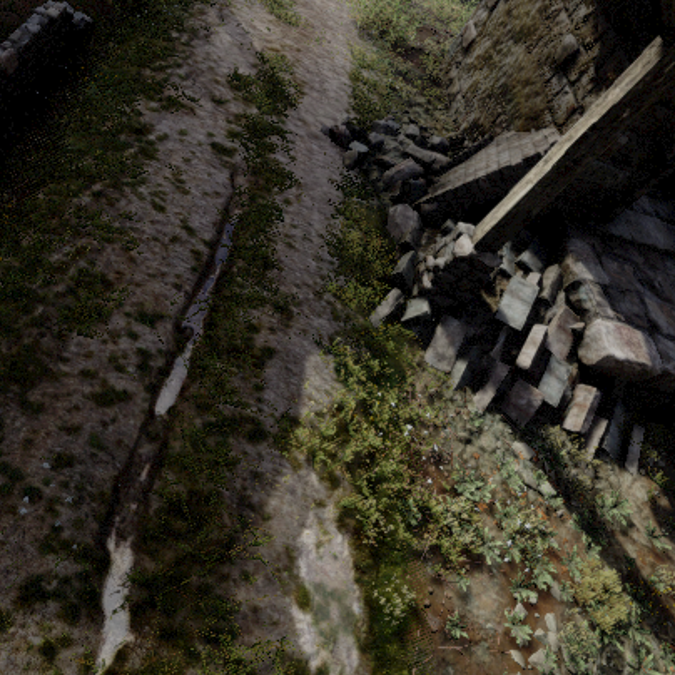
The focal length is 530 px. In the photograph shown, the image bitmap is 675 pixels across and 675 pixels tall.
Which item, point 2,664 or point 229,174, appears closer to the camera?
point 2,664

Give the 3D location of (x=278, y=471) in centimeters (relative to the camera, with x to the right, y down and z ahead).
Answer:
(-57, 123, 508)

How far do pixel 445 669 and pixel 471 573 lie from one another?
2.95ft

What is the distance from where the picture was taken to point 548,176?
5.57m

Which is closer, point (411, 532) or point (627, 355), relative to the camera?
point (411, 532)

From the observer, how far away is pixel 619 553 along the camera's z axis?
6.49 meters

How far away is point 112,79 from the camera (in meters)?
7.08

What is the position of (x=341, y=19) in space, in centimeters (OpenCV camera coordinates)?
(9, -713, 1142)

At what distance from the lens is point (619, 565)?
639 cm

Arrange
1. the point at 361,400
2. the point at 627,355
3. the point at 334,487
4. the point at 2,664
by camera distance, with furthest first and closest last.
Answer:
1. the point at 627,355
2. the point at 361,400
3. the point at 334,487
4. the point at 2,664

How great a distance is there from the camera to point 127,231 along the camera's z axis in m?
5.83

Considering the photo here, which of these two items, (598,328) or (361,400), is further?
(598,328)

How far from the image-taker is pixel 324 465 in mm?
5337

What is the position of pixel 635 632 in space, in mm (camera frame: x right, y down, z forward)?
(2928, 2895, 5949)

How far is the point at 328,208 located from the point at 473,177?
226 centimetres

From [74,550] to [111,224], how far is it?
11.3ft

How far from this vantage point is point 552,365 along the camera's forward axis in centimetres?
723

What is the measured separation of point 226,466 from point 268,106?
6.01 meters

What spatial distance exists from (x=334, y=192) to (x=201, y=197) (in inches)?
81.8

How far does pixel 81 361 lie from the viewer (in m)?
4.81

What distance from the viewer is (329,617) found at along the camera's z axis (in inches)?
182

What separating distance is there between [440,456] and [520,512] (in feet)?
3.36

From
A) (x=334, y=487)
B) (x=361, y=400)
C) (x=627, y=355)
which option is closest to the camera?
(x=334, y=487)
